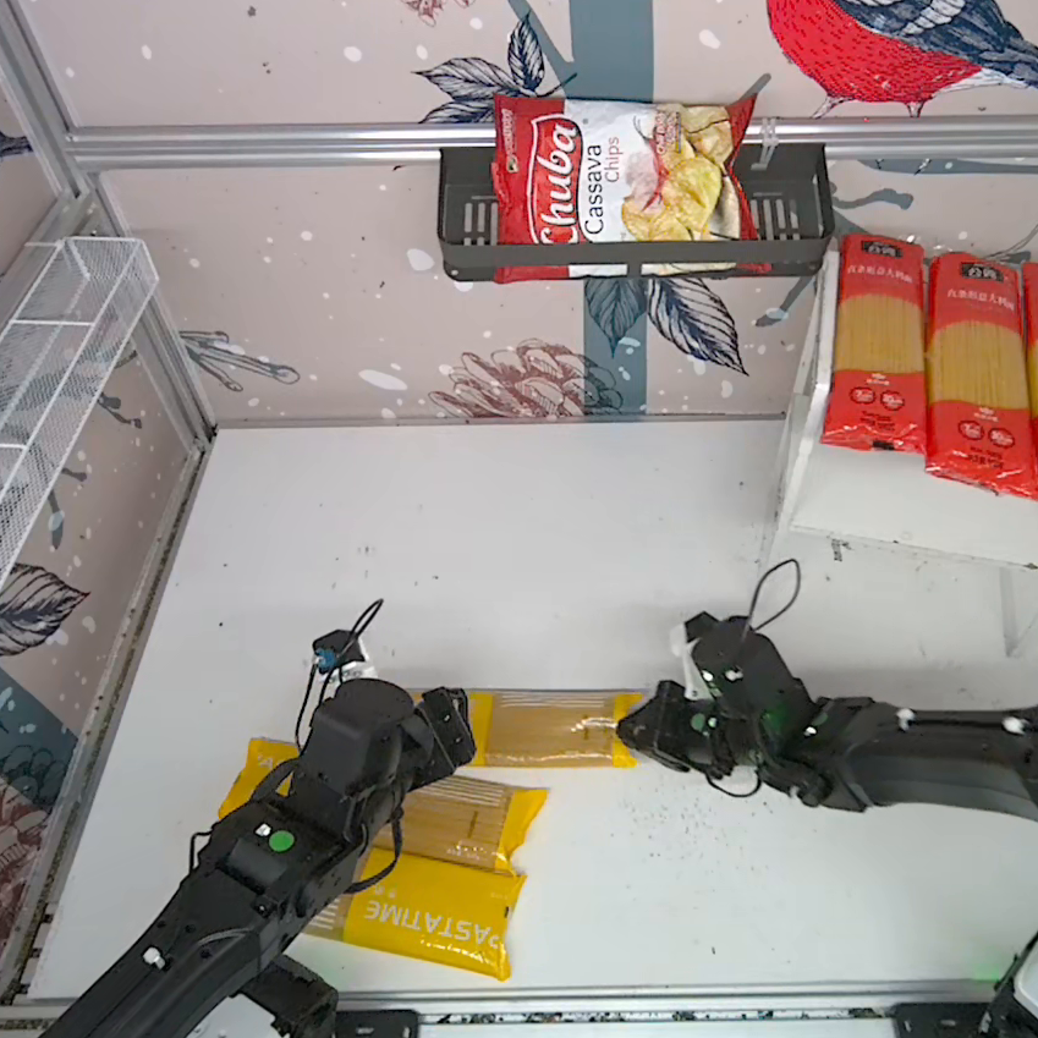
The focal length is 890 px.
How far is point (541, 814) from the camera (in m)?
0.88
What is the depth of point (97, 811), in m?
0.90
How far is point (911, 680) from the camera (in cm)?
98.3
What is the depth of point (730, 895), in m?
0.84
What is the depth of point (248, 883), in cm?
55.4
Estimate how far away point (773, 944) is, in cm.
80.5
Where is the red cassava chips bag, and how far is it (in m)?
(563, 169), 0.885 m
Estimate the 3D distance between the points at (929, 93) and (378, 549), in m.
0.81
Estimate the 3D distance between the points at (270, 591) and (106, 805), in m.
0.29
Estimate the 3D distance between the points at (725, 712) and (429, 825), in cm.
33.0
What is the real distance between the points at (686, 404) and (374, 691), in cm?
73.3
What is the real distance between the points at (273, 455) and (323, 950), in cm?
67.5
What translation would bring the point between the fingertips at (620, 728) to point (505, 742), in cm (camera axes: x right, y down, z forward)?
-11.7, 1.8, 1.3
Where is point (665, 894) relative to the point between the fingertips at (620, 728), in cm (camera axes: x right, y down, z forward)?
4.0, 14.3, -5.3
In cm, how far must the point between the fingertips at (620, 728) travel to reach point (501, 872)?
17.6
